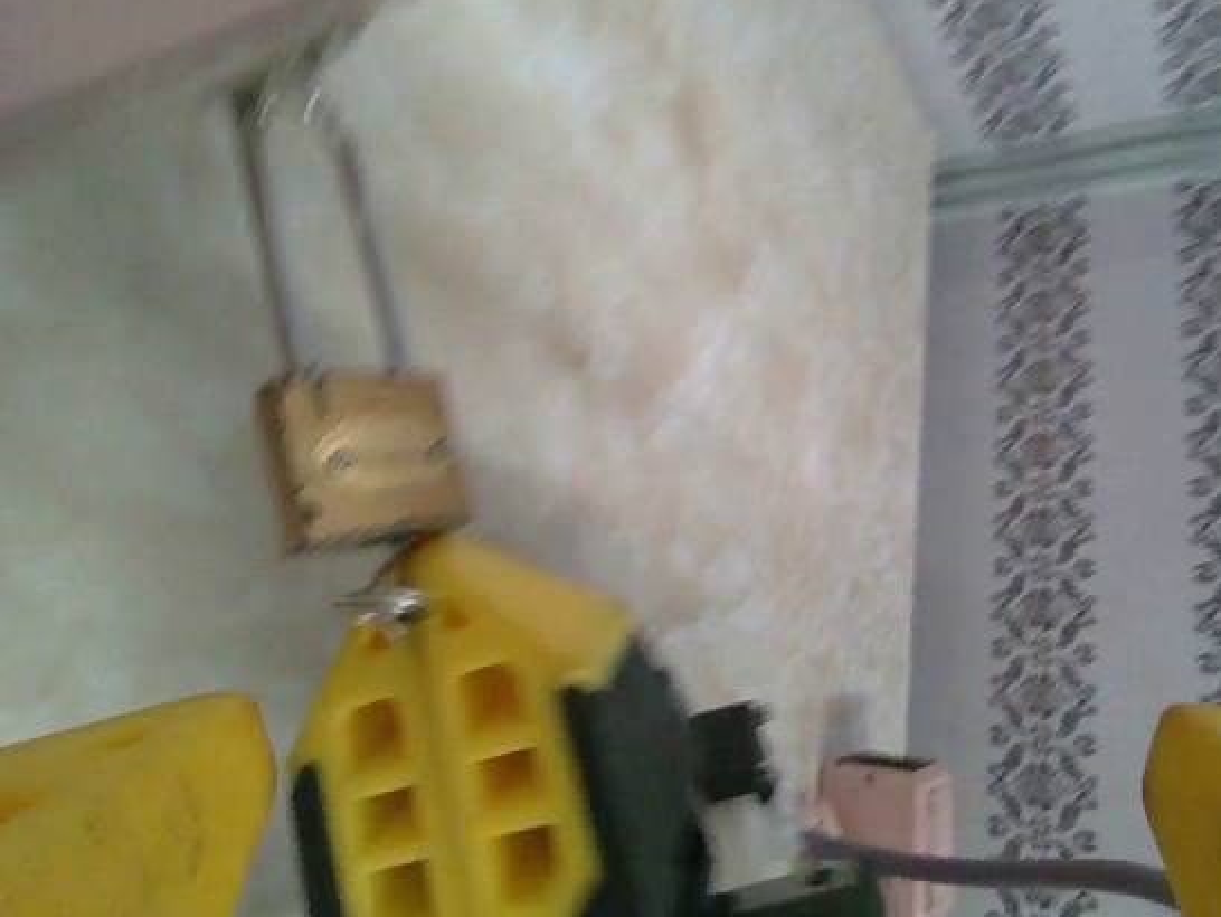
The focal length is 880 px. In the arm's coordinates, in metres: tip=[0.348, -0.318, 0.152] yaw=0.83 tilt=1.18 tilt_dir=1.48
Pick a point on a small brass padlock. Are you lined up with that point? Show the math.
Small brass padlock: at (358, 457)
Spot straight below the gripper: (41, 658)
Gap right in the picture ≈ 0.006 m
Gap up in the picture ≈ 0.034 m
Picture right, in the arm's axes = (cos(yaw), sin(yaw)) = (cos(0.83), sin(0.83)) = (0.675, 0.738)
Picture up, in the arm's axes = (-sin(yaw), cos(yaw)) = (-0.738, 0.675)
Move = gap right · picture right + gap up · picture up = 0.006 · (0.675, 0.738) + 0.034 · (-0.738, 0.675) = (-0.021, 0.027) m
Goal = tip + move = (0.348, -0.318) + (-0.021, 0.027) = (0.327, -0.291) m
Length of the move = √((-0.021)² + 0.027²) = 0.034 m
Lined up (within 0.02 m)? 0.034 ≥ 0.02, so no
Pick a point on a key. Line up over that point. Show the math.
Key: at (385, 602)
Spot straight below the gripper: (41, 658)
Gap right in the picture ≈ 0.012 m
Gap up in the picture ≈ 0.012 m
Picture right, in the arm's axes = (cos(yaw), sin(yaw)) = (cos(0.83), sin(0.83)) = (0.675, 0.738)
Picture up, in the arm's axes = (-sin(yaw), cos(yaw)) = (-0.738, 0.675)
Move = gap right · picture right + gap up · picture up = 0.012 · (0.675, 0.738) + 0.012 · (-0.738, 0.675) = (-0.001, 0.017) m
Goal = tip + move = (0.348, -0.318) + (-0.001, 0.017) = (0.347, -0.301) m
Length of the move = √((-0.001)² + 0.017²) = 0.017 m
Lined up to begin with (within 0.02 m)? 0.017 < 0.02, so yes
